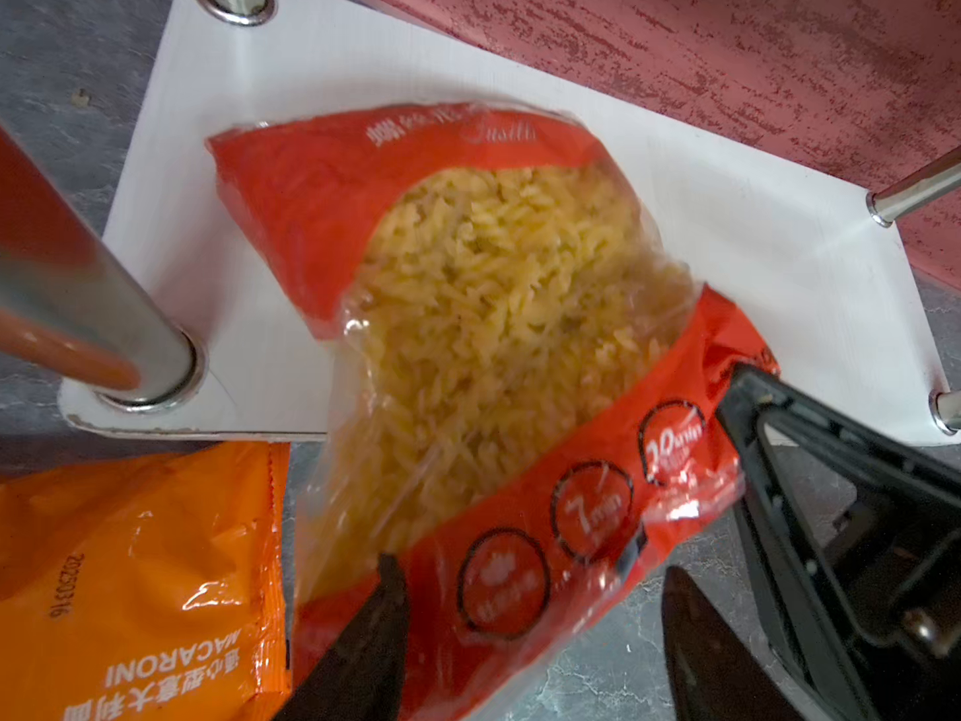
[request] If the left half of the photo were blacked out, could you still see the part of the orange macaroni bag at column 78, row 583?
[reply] no
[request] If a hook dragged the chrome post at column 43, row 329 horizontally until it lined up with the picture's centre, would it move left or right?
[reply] right
